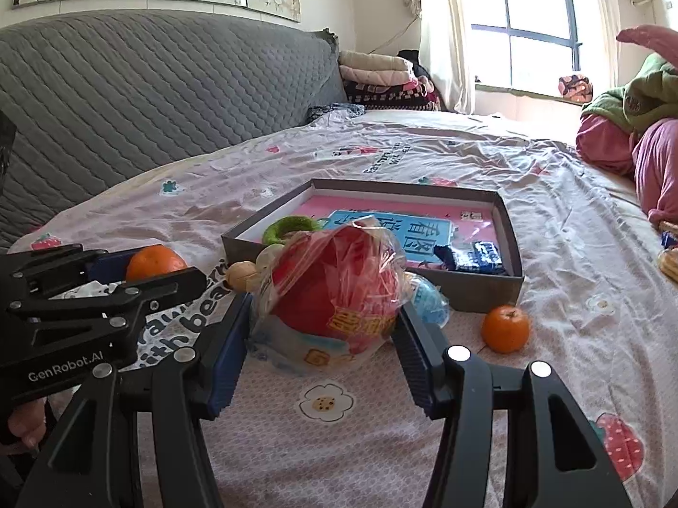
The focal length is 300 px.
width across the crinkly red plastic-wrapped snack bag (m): 0.052
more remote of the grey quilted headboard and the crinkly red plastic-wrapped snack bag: grey quilted headboard
